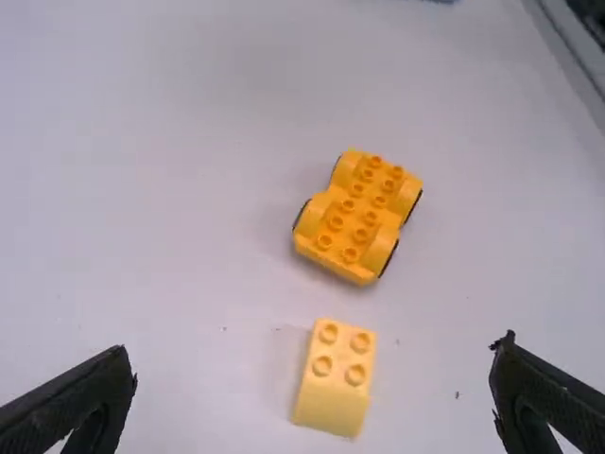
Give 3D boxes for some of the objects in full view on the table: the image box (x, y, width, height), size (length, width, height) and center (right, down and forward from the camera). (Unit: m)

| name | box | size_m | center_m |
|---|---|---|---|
| yellow toy brick | [292, 319, 84, 119] | [0.047, 0.032, 0.023] | [0.016, 0.074, 0.182] |
| yellow toy brick | [293, 149, 130, 137] | [0.092, 0.057, 0.033] | [0.037, -0.008, 0.237] |

